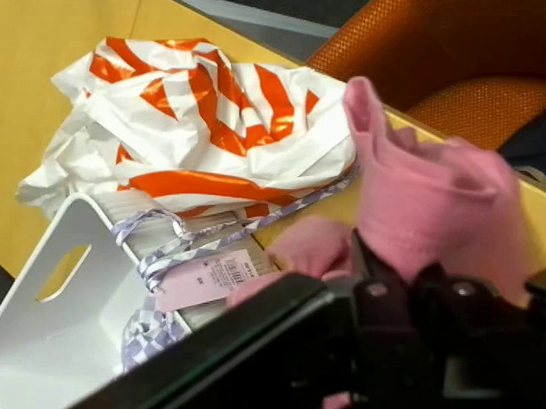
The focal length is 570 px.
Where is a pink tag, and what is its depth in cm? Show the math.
Position in the image: (199, 282)
Edge pixels: (199, 259), (210, 300)
Size in the image = √((210 − 199)² + (300 − 259)²) = 42 px
Real size ≈ 3.4 cm
Depth = focal length × real size ÷ size in the image = 570 × 3.4 ÷ 42 = 46.1 cm
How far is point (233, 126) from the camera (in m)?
0.51
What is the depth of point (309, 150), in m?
0.47
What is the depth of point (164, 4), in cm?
59.5
